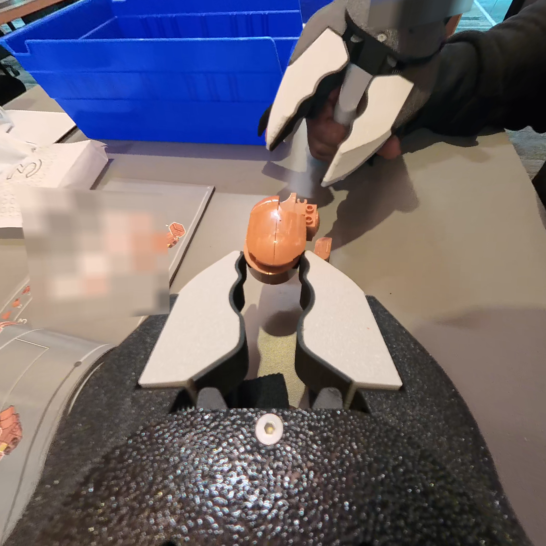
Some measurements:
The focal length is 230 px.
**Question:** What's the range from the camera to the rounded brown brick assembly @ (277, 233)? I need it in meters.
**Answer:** Around 0.120 m

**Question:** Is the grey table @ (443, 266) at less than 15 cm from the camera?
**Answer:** No

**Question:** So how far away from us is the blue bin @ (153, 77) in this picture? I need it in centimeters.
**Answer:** Around 23.5 cm

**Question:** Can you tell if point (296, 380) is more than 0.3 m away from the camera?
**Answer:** No

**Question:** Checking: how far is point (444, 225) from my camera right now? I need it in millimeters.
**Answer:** Around 213 mm

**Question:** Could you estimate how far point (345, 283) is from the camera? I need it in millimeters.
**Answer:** Around 100 mm

